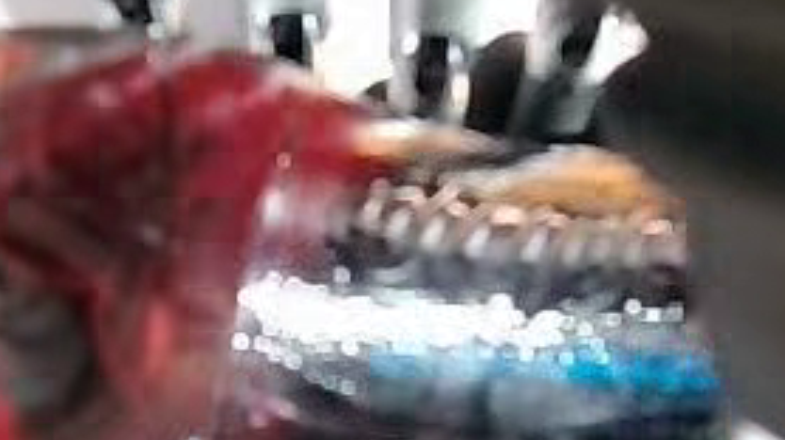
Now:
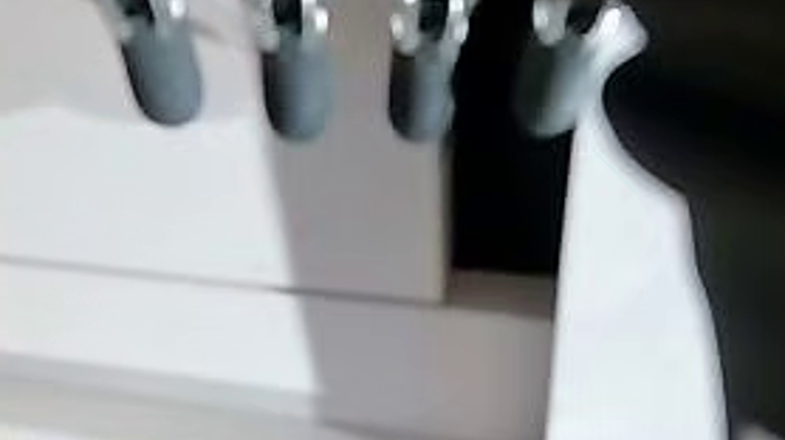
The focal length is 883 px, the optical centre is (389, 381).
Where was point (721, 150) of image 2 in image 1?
on the gripper
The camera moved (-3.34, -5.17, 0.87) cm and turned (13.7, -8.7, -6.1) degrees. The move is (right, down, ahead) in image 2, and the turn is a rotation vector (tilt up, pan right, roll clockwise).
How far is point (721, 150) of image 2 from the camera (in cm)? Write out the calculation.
Same point in image 1: it moves with the camera, so can't triangulate
Depth by eye ≈ 6.0 cm
